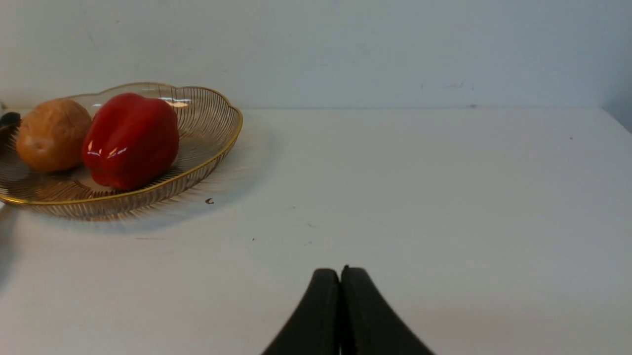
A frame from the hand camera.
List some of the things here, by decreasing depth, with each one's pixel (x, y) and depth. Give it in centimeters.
- gold wire basket: [209, 126], 50.6 cm
- red bell pepper: [133, 139], 38.9 cm

